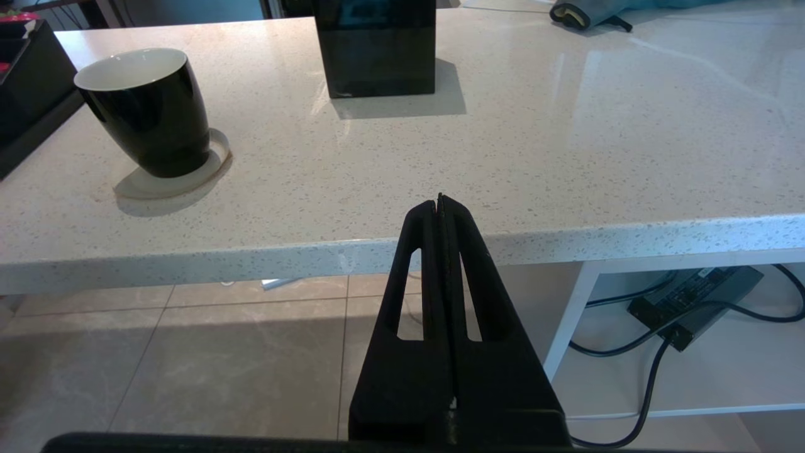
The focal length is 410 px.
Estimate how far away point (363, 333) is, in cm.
118.3
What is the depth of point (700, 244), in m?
0.31
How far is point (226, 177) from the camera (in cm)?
35.6
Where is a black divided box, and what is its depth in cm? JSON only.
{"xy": [375, 32], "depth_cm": 41.3}
